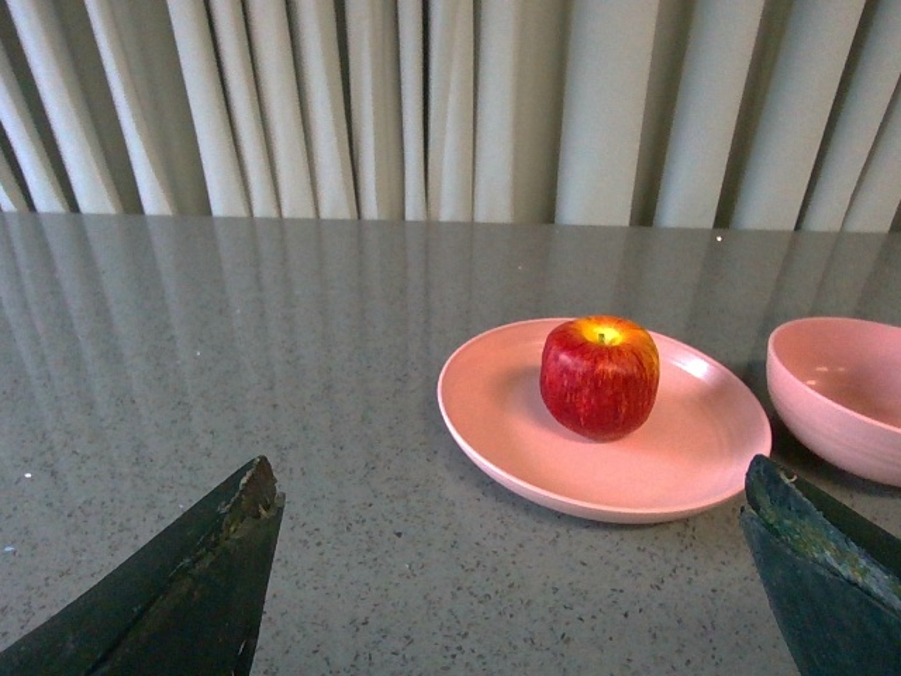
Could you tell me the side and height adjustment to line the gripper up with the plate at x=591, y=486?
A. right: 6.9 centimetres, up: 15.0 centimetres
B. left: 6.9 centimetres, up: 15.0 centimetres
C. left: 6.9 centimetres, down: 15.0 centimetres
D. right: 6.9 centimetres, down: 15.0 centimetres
D. right: 6.9 centimetres, down: 15.0 centimetres
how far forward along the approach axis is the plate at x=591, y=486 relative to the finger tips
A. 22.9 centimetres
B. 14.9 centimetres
B. 14.9 centimetres
